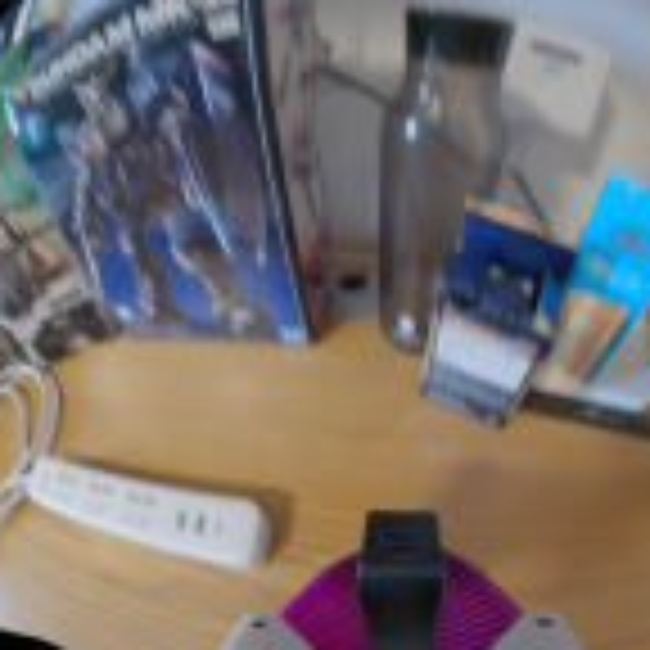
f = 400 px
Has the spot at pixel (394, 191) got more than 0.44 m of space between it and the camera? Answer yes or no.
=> No
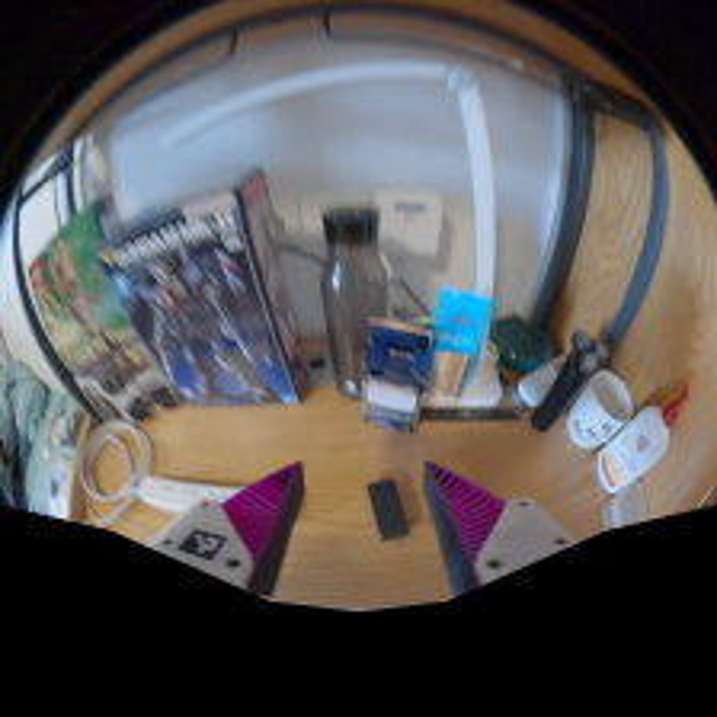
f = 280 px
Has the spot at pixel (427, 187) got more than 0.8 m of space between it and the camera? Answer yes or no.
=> No
